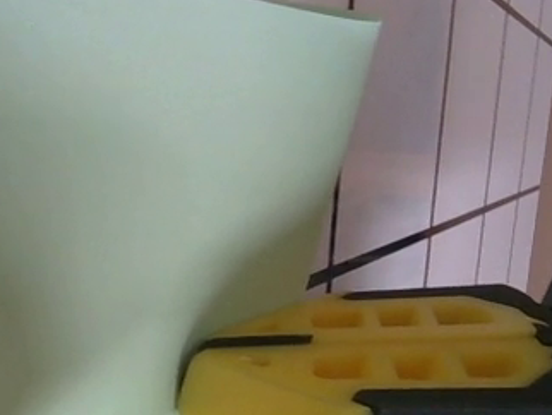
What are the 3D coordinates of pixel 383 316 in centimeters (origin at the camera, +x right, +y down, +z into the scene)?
(2.2, 2.2, 14.3)

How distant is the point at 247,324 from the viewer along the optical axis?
140 millimetres

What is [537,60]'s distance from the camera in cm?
46.3

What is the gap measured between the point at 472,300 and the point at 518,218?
352mm

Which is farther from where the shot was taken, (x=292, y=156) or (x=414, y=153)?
(x=414, y=153)

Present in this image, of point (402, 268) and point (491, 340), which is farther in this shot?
point (402, 268)

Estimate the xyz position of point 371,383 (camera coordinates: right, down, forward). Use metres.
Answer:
(0.015, 0.029, 0.113)

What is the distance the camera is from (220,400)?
12.1cm

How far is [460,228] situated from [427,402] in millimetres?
232

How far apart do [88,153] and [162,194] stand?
18mm

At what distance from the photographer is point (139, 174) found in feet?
0.35

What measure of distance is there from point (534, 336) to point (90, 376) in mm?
81

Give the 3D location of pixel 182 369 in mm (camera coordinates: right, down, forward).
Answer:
(-18, 31, 128)

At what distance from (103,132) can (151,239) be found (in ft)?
0.07

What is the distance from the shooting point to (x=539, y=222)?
23.48 inches

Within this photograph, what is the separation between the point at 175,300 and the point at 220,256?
0.044ft

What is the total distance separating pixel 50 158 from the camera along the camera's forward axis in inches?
3.67

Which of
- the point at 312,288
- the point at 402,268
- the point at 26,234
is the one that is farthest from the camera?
the point at 402,268

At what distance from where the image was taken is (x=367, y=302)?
0.15 m

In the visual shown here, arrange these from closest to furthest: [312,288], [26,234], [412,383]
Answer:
1. [26,234]
2. [412,383]
3. [312,288]

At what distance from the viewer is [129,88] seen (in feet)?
0.34

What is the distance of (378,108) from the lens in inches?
8.34

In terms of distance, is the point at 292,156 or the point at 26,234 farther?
the point at 292,156
